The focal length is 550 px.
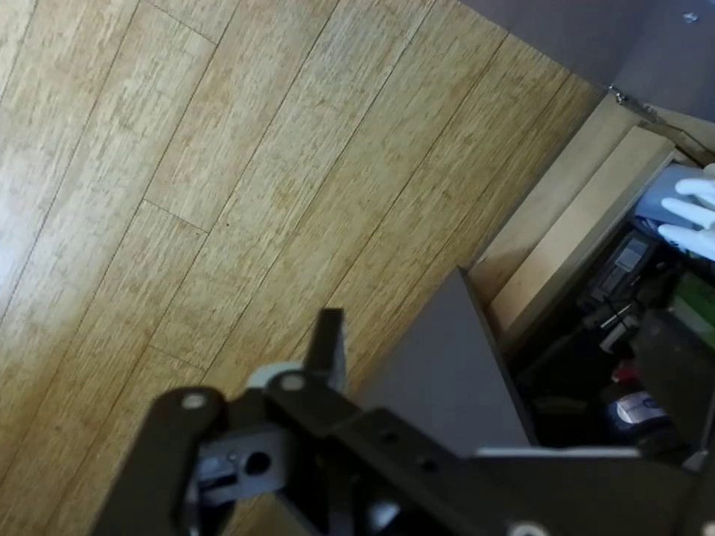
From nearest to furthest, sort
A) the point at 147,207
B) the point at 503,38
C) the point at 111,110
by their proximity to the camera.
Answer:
the point at 503,38 → the point at 111,110 → the point at 147,207

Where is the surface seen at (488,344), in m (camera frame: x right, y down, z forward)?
(0.183, 0.107, 0.756)

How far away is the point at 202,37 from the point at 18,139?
0.389 m

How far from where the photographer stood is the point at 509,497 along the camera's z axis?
0.241 feet

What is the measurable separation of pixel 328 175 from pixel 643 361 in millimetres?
921

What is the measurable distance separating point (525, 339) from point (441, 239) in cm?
27.6

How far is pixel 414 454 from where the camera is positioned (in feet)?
0.282

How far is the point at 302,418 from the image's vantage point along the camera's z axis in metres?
0.103

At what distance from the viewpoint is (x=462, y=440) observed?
0.700 m

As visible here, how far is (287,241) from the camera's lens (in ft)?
3.603

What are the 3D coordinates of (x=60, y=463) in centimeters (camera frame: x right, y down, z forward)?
(-69.9, 46.2, 133.0)

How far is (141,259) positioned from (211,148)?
27.4cm

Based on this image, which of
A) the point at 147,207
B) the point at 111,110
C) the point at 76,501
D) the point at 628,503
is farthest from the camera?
the point at 76,501

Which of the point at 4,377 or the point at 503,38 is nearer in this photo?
the point at 503,38

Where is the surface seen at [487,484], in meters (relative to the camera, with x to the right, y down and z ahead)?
(0.018, 0.031, 0.076)

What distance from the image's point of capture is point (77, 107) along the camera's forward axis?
3.264 ft

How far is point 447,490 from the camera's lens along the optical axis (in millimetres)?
76

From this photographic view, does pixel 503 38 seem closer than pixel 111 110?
Yes

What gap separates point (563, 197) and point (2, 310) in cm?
112.0

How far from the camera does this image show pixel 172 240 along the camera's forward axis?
1098 millimetres

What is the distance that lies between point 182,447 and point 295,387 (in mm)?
26

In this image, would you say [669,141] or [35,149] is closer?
[669,141]

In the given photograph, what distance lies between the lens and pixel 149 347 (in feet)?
3.938
